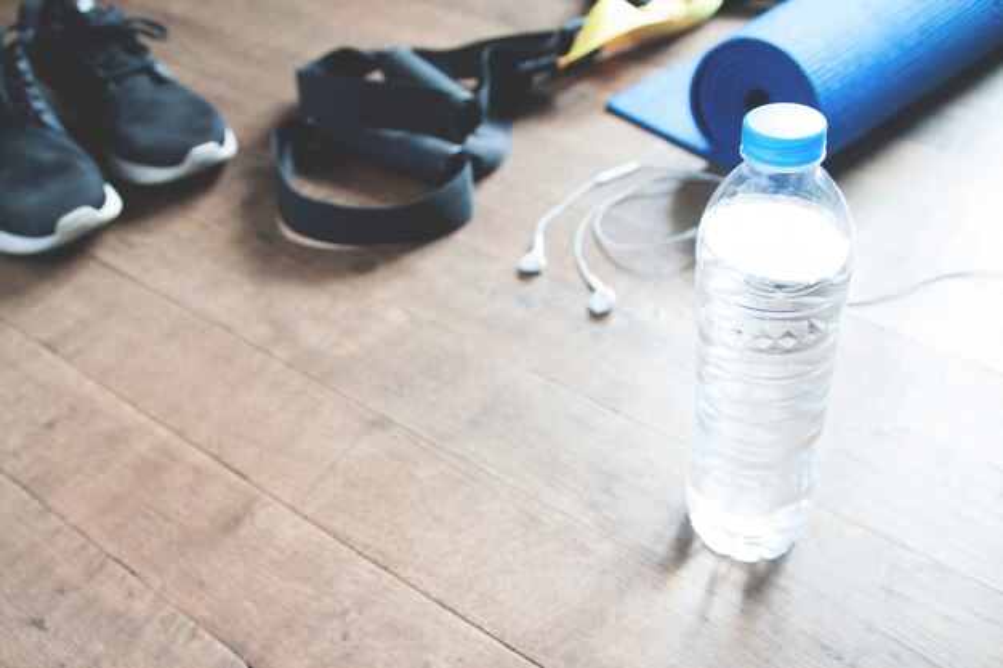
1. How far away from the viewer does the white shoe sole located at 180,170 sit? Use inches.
40.9
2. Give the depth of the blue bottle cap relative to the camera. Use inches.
27.4
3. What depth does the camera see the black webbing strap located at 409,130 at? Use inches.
40.9
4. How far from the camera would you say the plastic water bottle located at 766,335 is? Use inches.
30.2
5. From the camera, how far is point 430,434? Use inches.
34.2
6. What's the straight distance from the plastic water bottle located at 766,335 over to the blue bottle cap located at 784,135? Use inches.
4.5
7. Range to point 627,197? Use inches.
39.2
